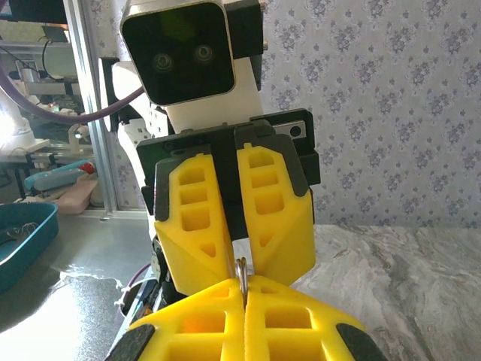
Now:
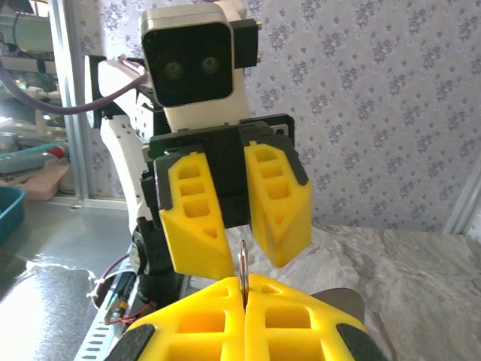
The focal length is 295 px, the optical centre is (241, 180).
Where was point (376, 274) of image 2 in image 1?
[409, 276]
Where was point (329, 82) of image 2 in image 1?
[346, 77]
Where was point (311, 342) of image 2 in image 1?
on the gripper
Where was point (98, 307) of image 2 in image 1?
[125, 314]
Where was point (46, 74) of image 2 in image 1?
[73, 95]
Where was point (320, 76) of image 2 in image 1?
[336, 72]
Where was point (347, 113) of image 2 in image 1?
[368, 108]
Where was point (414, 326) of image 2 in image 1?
[455, 331]
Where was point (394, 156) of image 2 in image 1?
[423, 149]
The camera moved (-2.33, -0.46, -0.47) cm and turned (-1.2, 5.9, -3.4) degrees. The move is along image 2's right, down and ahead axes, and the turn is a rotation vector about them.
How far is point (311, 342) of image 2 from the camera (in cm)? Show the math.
Same point in image 1: it moves with the camera, so can't triangulate
Depth by eye ≈ 5.9 cm
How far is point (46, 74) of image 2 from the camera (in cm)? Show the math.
Same point in image 1: (73, 95)
Lens distortion: small
Corrected for the turn = (73, 95) rotated by (1.2, -5.9, 3.4) degrees = (35, 71)
Disparity in x = 35 - 46 = -11 px
Pixels from centre = 35 - 241 = -206 px
Depth = (focal length × move right - pixels from centre × move ahead) / disparity = (295 × (-2.33) - (-206) × (-0.47)) / (-11) = (-687.35 - 96.82) / (-11) = -784.17 / (-11) = 71.3 cm
